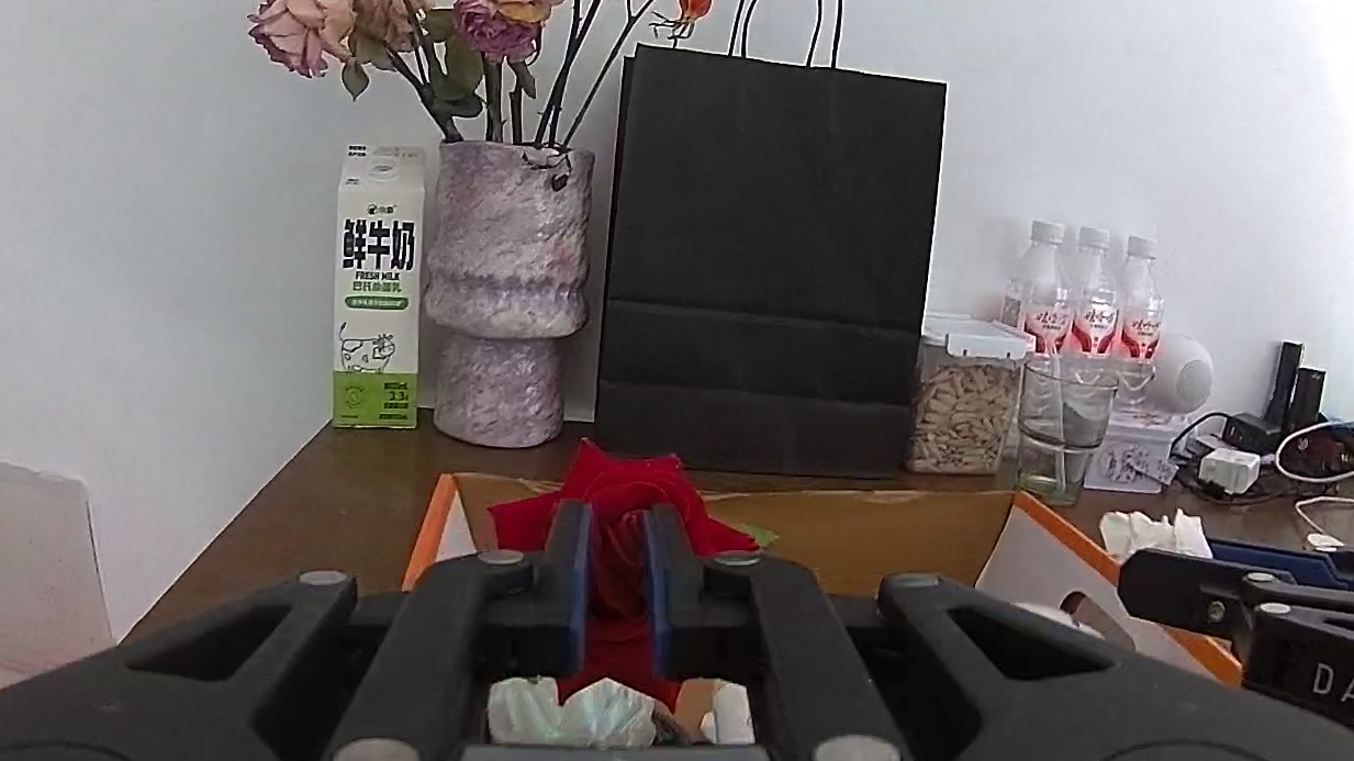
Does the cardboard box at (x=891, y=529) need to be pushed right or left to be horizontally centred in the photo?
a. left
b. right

a.

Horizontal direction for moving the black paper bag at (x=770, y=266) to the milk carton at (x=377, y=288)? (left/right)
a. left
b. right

a.

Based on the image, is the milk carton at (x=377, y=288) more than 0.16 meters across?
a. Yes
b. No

b.

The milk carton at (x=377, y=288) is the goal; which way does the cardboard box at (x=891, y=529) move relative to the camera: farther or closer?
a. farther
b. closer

a.

